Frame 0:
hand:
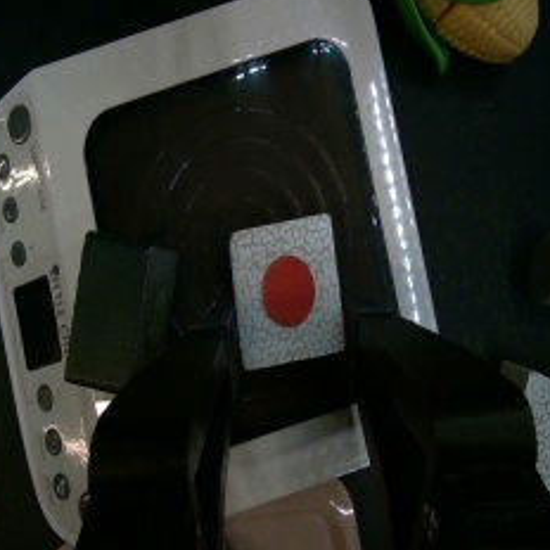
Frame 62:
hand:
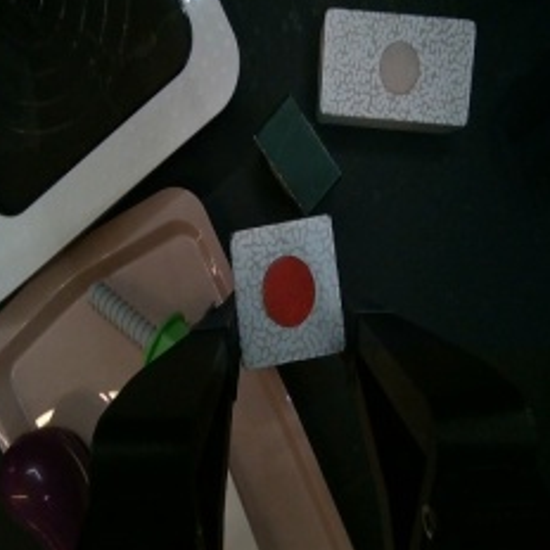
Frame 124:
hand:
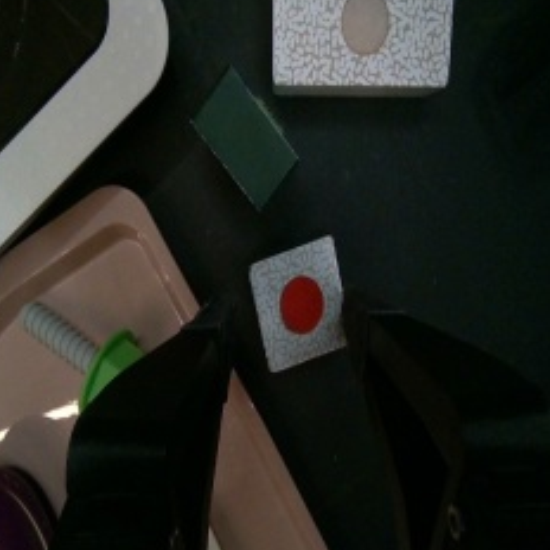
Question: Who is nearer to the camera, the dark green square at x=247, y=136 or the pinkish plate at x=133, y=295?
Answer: dark green square

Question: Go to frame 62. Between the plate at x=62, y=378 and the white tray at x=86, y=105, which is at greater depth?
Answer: plate

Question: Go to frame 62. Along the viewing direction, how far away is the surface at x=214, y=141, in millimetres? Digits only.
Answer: 188

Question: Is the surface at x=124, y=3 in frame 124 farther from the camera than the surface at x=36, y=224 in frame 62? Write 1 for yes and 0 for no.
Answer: 0

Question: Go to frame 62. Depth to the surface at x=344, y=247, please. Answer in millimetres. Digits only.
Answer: 193

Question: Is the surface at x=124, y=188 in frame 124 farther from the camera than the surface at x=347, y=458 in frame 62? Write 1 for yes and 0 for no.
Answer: 0

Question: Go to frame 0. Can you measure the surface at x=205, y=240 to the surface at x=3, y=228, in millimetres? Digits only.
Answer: 81

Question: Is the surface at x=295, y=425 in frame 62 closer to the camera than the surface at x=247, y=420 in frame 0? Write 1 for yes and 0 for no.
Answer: 0

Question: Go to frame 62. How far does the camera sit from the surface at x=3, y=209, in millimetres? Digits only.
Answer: 166

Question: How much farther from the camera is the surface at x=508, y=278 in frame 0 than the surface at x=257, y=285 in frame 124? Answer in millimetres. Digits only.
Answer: 39

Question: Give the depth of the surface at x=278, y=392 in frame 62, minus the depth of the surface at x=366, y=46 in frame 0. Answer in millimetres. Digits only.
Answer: 33

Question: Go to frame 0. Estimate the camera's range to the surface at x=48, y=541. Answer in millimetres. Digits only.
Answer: 165

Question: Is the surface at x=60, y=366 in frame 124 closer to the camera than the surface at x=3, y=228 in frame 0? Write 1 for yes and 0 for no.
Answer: 0

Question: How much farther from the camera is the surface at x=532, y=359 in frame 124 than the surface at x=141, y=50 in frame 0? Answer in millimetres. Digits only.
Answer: 24

